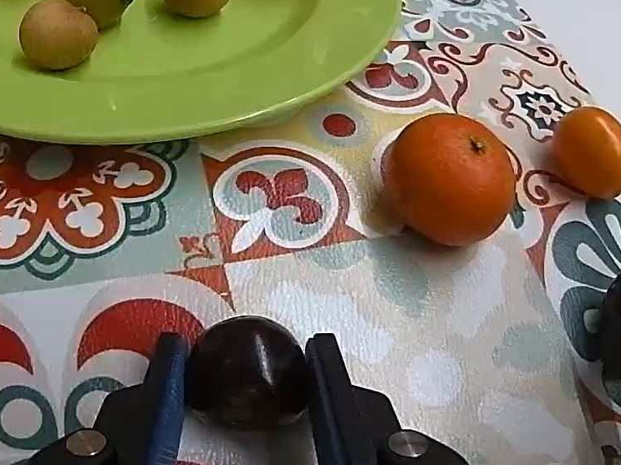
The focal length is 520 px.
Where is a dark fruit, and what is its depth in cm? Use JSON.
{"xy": [249, 375], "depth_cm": 10.8}
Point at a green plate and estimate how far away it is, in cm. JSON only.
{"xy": [160, 78], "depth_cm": 17.4}
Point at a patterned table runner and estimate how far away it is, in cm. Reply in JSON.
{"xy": [49, 258], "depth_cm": 14.1}
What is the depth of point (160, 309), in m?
0.136
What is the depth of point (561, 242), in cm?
15.7
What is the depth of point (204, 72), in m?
0.177
